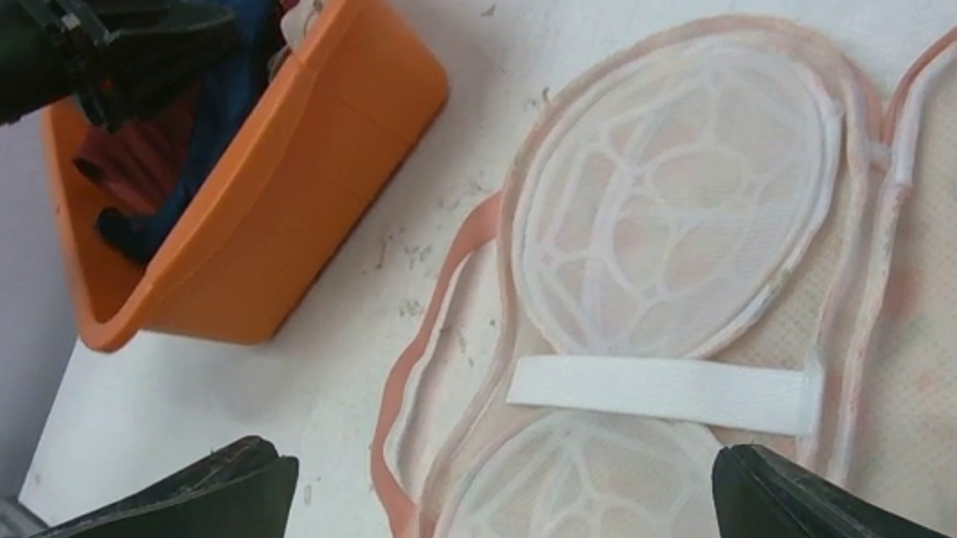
Prompt: If I'm looking into the lens and want the peach strap at 479,229 moved next to the white elastic strap at 691,391, do I move it to my left or right?
Response: Left.

Prompt: Spin the picture half a turn in its own plane. Which side of the peach strap at 479,229 is the white elastic strap at 691,391 on then, right or left?
Response: Left.

